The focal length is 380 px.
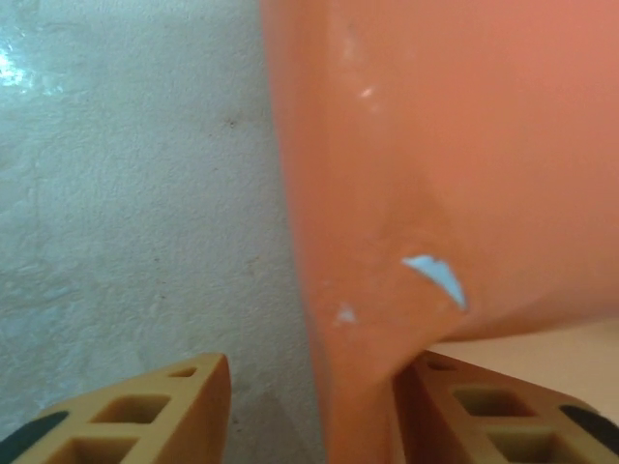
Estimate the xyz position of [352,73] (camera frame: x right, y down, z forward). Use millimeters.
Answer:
(15, -50, 122)

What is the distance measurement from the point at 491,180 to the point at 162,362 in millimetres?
112

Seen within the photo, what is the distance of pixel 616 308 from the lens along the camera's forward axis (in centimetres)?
11.4

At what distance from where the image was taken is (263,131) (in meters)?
0.12

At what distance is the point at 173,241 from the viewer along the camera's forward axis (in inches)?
4.33

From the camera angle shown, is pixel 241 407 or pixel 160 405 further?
pixel 241 407

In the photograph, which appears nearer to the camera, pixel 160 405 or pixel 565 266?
pixel 160 405

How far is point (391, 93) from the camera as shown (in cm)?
12.1

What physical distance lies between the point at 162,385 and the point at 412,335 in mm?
63

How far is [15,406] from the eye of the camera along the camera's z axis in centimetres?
9.6

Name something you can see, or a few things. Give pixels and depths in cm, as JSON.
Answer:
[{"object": "paper", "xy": [435, 145], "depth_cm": 11.9}]

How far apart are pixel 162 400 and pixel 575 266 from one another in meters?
0.12

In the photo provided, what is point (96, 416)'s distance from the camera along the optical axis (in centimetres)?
6.4

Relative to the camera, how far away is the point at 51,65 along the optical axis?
0.397 ft

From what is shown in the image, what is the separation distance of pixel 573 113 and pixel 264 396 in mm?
136

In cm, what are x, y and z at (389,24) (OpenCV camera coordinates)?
(3.0, -7.2, 13.2)

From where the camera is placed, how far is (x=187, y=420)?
66 mm

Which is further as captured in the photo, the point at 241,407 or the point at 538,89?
the point at 538,89
